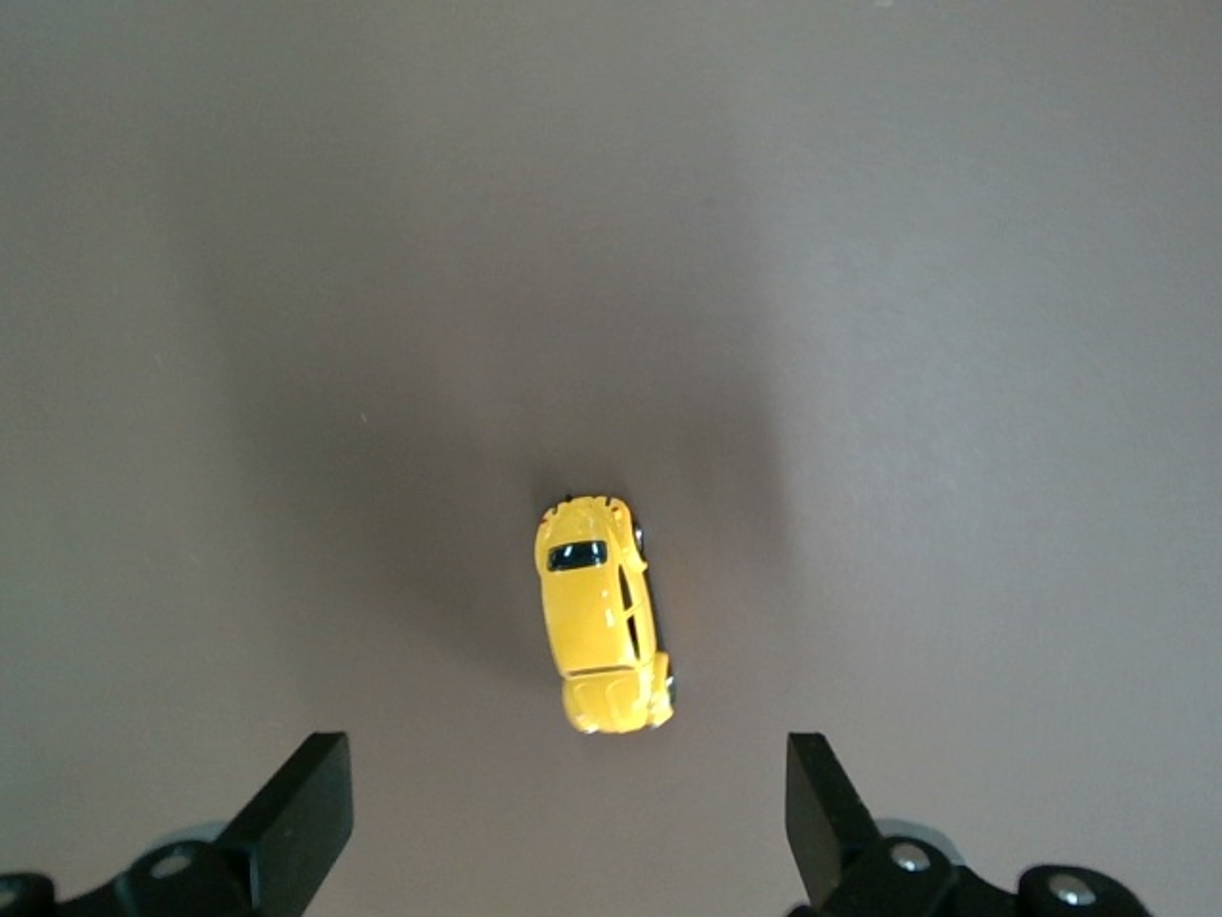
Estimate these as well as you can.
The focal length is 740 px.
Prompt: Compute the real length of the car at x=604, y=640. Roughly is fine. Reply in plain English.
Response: That's around 11 centimetres.

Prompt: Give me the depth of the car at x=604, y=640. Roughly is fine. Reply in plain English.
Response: Somewhere near 30 centimetres.

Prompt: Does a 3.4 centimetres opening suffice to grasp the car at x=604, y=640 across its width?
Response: no

